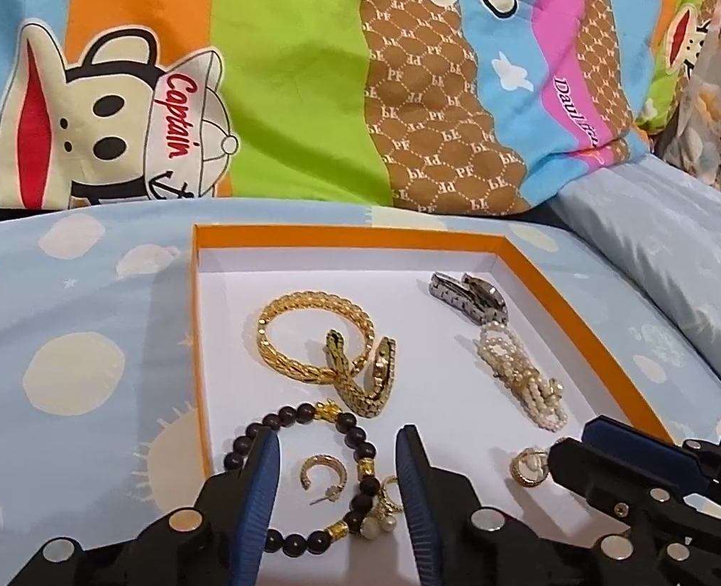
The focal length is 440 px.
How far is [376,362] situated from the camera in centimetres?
19.5

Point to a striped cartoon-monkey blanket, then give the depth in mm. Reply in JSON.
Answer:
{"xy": [265, 41], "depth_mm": 333}

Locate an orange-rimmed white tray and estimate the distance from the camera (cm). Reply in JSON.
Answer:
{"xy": [440, 384], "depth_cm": 21.0}

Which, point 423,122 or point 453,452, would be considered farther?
point 423,122

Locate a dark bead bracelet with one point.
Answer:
[297,417]

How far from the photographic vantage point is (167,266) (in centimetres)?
23.0

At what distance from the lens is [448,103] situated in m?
0.427

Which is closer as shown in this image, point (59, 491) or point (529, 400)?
point (59, 491)

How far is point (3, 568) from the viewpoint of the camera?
0.088m

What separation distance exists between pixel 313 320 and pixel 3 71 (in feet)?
1.122

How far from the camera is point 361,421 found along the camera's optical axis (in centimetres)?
18.2

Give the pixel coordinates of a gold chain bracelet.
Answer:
[315, 328]

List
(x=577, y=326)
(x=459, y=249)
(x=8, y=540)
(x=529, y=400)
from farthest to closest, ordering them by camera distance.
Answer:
1. (x=459, y=249)
2. (x=577, y=326)
3. (x=529, y=400)
4. (x=8, y=540)

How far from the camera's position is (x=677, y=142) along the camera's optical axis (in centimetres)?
86.3

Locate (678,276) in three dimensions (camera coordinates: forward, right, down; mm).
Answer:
(331, 298, -21)

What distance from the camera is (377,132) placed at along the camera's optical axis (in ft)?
1.309

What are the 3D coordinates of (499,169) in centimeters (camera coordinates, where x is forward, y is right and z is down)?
(39.8, 13.5, -12.1)

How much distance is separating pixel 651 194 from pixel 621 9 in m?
0.383

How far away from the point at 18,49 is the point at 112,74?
0.095m

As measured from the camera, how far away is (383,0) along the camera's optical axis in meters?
0.388

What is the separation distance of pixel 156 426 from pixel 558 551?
14.9cm

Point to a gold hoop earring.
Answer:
[322,475]
